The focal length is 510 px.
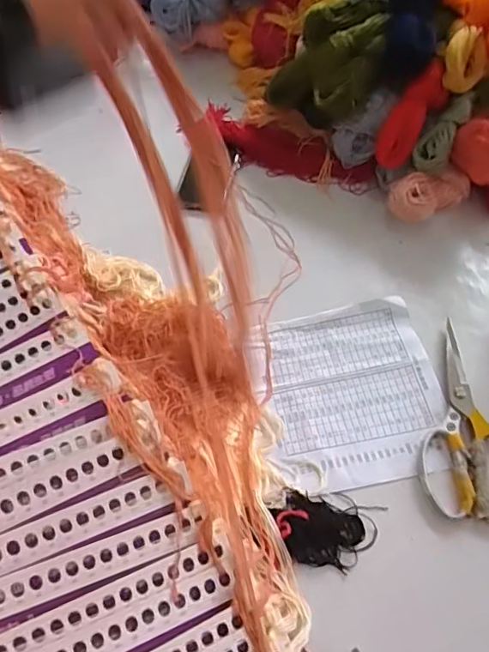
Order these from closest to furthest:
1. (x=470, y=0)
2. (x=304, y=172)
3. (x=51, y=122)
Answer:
(x=470, y=0)
(x=304, y=172)
(x=51, y=122)

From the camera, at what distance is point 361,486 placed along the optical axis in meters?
0.511

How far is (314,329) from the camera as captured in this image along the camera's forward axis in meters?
0.609

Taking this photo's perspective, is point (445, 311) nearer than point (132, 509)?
No

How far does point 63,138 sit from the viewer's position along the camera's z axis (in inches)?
34.71

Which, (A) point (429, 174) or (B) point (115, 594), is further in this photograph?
(A) point (429, 174)

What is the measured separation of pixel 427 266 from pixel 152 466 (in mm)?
425

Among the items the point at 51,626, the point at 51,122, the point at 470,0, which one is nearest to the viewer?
the point at 51,626

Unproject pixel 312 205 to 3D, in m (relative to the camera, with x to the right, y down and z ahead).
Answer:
(0.096, -0.169, 0.721)

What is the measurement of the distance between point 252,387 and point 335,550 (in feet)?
0.604

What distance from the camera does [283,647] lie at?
42.1cm

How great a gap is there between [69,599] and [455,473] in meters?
0.369

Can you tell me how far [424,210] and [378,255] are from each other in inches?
3.08

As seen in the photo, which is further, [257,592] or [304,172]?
[304,172]

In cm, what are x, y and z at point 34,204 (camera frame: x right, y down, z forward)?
(-29.3, -17.0, 71.8)

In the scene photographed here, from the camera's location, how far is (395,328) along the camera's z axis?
0.601 metres

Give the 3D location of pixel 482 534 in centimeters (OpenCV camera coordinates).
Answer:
(22.9, 20.1, 49.4)

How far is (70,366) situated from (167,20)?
2.125 ft

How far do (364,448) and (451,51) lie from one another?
0.473 metres

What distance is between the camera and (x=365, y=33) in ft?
2.182

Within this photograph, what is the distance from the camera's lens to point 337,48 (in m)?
0.667

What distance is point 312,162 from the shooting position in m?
0.738

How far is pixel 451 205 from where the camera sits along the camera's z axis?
0.687m
